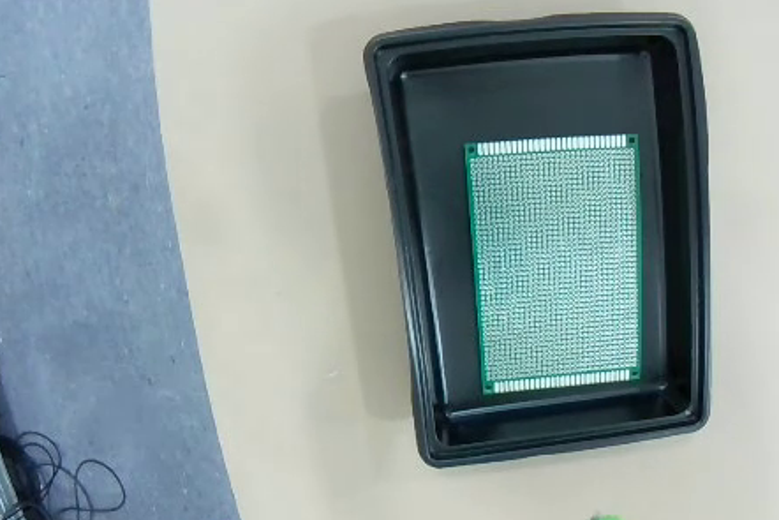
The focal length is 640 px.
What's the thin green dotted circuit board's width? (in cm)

8.0 cm

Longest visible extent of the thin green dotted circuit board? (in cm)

11.9 cm

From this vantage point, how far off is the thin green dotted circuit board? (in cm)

27.9 cm

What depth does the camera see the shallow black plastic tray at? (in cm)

26.2 cm

